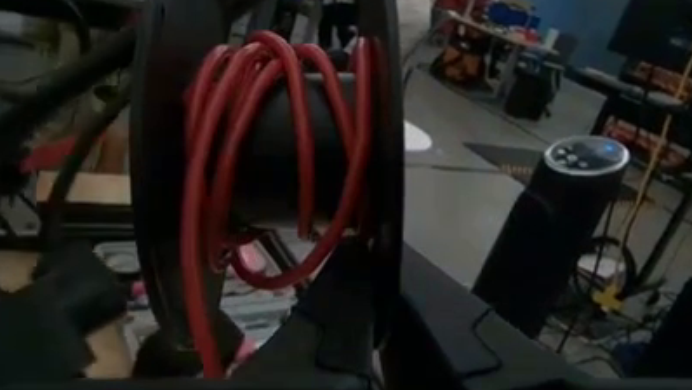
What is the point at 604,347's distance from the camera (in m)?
2.277

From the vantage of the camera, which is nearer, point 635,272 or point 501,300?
point 501,300

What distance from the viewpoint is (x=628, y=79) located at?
2.589 metres

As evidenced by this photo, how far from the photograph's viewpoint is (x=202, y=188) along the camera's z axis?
0.105 metres

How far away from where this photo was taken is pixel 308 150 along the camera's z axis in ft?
0.345

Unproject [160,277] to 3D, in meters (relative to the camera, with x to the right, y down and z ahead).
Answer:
(-0.033, 0.015, 0.100)

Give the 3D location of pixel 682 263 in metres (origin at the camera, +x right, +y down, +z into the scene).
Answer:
(1.783, 0.361, 3.089)

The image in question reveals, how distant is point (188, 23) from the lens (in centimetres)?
11.3

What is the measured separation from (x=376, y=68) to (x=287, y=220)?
0.034 metres

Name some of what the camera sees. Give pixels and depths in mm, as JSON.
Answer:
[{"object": "black spool", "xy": [282, 145], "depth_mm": 108}]

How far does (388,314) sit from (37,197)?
2.194 ft

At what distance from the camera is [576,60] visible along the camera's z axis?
5.154 metres

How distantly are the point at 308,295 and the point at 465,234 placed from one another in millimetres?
2983

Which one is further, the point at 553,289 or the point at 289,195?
the point at 553,289

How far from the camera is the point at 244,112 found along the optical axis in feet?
0.347

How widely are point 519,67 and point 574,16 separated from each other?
2.105ft

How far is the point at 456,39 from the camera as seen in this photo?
546.2 centimetres

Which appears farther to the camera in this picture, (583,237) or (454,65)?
(454,65)
